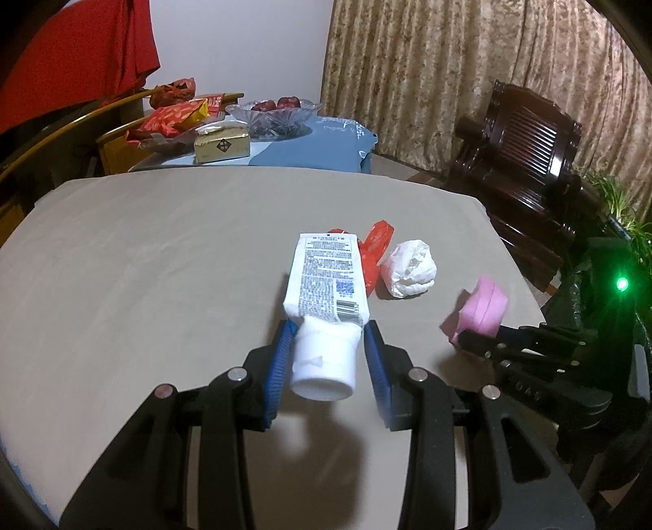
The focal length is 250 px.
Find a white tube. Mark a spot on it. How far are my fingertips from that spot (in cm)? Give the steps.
Where the fingertips would meet: pixel (328, 333), depth ~ 13.1 cm
White tube: pixel (326, 285), depth ~ 13.9 cm
Ahead = object depth - fingertip depth = 13.9 - 13.1 = 0.8 cm
Right of the fingertips ~ -0.1 cm
Down from the fingertips ~ -2.5 cm
Straight-line distance = sqrt(ahead**2 + right**2 + down**2) = sqrt(0.8**2 + (-0.1)**2 + (-2.5)**2) = 2.6 cm
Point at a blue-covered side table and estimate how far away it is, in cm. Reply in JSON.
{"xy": [310, 143], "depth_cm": 57.5}
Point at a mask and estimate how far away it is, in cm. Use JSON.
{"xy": [483, 310], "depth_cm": 18.5}
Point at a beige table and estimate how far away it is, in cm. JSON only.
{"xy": [142, 264], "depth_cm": 23.7}
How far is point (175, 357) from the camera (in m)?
0.169
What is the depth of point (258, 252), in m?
0.268
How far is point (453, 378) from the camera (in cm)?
17.7
